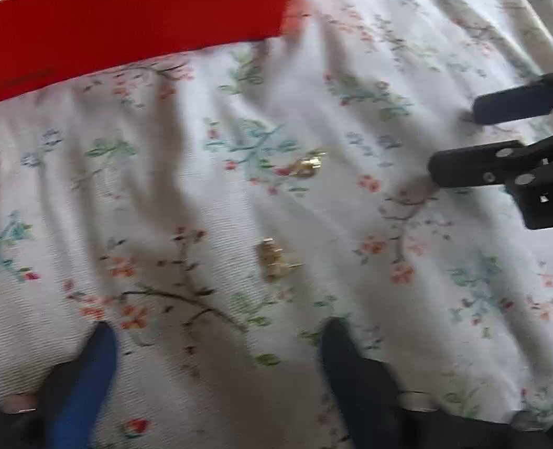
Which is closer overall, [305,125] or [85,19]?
[85,19]

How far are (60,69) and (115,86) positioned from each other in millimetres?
32

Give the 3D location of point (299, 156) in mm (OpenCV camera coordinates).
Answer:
(11, -32, 179)

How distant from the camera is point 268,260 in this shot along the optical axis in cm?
14.8

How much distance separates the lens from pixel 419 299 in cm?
15.7

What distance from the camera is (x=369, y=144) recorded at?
0.19 meters

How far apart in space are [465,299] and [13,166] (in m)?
0.22

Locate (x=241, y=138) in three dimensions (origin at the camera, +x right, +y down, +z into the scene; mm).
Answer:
(-16, -40, 177)

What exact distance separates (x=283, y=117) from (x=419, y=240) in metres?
0.09

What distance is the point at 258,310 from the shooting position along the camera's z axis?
0.14m

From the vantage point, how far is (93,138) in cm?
15.9

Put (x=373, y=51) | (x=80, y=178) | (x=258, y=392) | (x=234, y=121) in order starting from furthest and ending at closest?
(x=373, y=51), (x=234, y=121), (x=80, y=178), (x=258, y=392)

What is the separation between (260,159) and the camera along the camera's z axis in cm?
17.3

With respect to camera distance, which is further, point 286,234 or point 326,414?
point 286,234

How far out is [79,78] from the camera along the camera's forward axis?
17.0 centimetres

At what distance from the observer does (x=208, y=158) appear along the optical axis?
166mm

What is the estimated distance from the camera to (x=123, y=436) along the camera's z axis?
108 millimetres

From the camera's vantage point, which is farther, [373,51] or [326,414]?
[373,51]

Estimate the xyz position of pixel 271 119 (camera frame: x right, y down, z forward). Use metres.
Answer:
(-0.002, -0.052, 0.186)

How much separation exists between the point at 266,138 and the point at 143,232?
7.4 cm

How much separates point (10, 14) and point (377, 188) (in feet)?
0.62

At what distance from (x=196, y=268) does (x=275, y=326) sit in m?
0.04

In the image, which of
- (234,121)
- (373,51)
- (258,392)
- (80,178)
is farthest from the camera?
(373,51)
